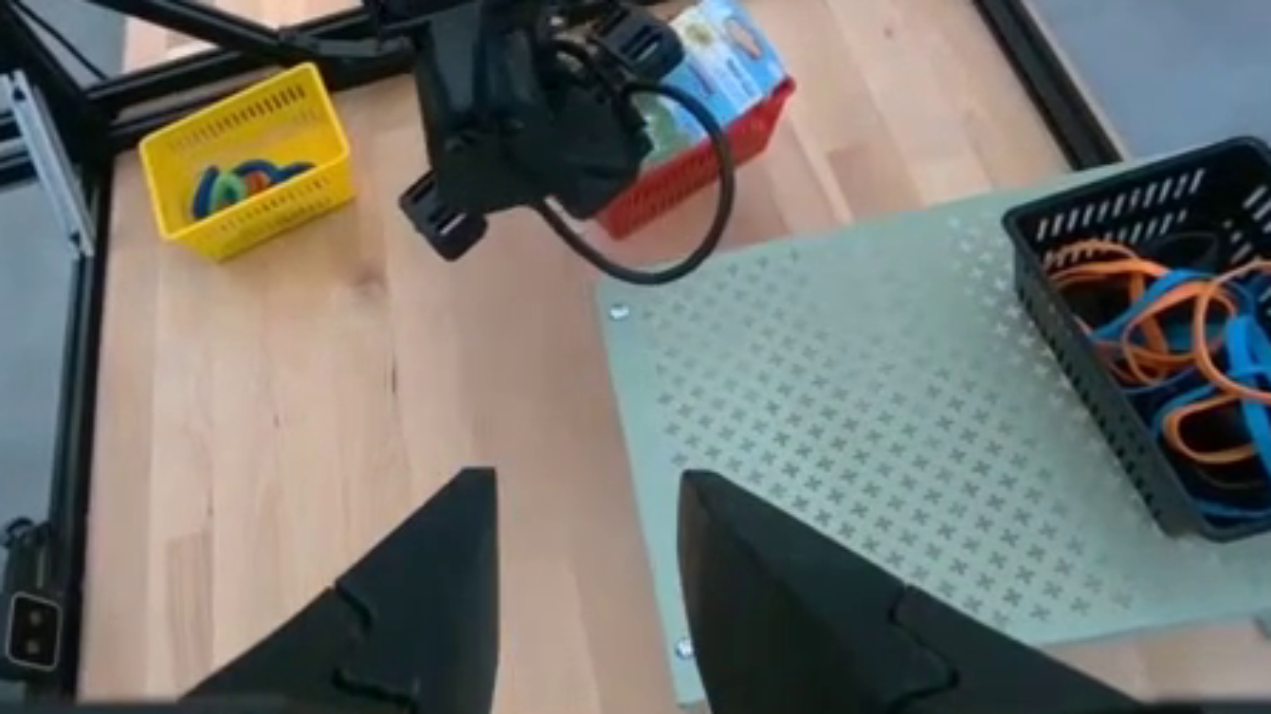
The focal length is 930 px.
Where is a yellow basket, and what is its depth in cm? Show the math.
Pixel: (274, 126)
Edge pixels: (154, 212), (339, 125)
Size in the image = sqrt((339 - 154)**2 + (212 - 125)**2) = 204 px
Real size ~ 15.7 cm
Distance from the camera = focal length * real size / size in the image = 930 * 15.7 / 204 = 71.6 cm
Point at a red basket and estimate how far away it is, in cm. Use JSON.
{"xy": [678, 174], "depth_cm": 59.0}
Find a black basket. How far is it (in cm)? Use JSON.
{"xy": [1221, 189], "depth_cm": 40.5}
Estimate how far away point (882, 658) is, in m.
0.064
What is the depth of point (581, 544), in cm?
56.4
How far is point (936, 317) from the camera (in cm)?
44.1
